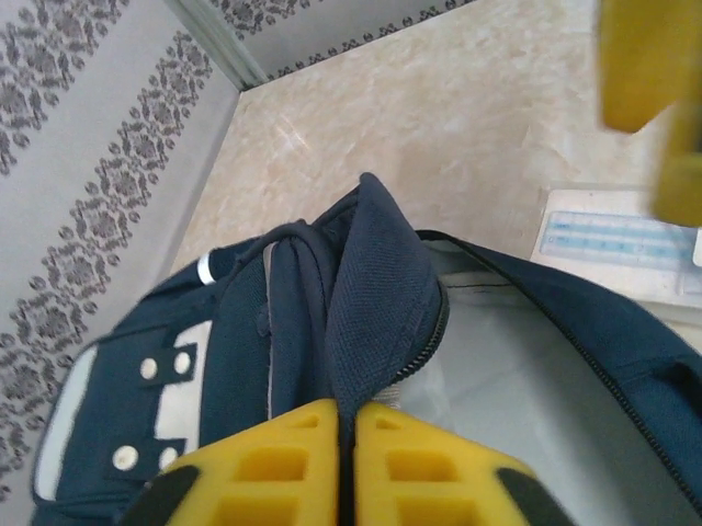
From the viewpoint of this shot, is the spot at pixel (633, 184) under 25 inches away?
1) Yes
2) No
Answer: 1)
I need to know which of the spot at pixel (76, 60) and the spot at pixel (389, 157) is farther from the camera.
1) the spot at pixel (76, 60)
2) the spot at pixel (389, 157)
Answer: 1)
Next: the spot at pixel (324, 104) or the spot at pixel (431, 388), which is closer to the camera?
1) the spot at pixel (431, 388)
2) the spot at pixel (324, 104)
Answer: 1)
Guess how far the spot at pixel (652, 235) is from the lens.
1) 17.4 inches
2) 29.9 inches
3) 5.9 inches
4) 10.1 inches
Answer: 4)
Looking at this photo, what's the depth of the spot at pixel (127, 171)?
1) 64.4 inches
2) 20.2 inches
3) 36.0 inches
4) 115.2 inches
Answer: 2)
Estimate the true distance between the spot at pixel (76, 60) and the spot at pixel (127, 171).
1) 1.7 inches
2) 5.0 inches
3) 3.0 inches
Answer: 2)
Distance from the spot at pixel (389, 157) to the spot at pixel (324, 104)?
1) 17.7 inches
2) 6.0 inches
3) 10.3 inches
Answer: 2)
